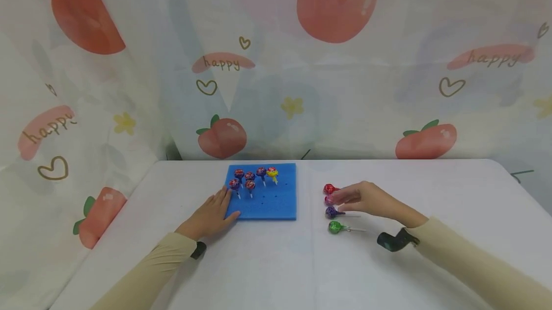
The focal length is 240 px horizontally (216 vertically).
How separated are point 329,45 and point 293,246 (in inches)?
19.15

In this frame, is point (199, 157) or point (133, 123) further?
point (199, 157)

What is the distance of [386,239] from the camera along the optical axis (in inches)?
16.24

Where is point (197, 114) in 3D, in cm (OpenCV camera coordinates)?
(-22.4, -12.9, 67.9)

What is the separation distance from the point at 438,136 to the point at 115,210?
87.4cm

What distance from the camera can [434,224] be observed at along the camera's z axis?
36.1 cm

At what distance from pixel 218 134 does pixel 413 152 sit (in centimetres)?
58.2

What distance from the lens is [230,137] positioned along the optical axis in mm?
751

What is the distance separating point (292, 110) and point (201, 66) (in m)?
0.265

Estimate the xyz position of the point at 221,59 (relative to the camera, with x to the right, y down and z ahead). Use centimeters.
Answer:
(-13.4, -26.4, 58.8)

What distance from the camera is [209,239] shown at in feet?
1.671

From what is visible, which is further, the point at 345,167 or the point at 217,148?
the point at 217,148

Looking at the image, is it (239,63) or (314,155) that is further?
(314,155)

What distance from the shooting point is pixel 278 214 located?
55.2cm

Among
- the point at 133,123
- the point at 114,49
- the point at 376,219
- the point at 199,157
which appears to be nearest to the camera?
the point at 376,219

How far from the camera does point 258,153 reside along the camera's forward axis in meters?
0.795

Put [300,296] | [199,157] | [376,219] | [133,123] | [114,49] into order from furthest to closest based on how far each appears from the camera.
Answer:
[199,157] > [133,123] > [114,49] > [376,219] > [300,296]

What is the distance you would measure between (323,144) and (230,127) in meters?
0.292

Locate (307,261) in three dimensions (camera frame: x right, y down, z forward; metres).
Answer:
(0.062, 0.234, 0.468)

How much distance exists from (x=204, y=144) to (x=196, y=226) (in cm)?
32.6

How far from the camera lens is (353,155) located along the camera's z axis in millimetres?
718

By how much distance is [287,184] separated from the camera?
0.615 metres

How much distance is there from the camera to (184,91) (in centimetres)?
64.5
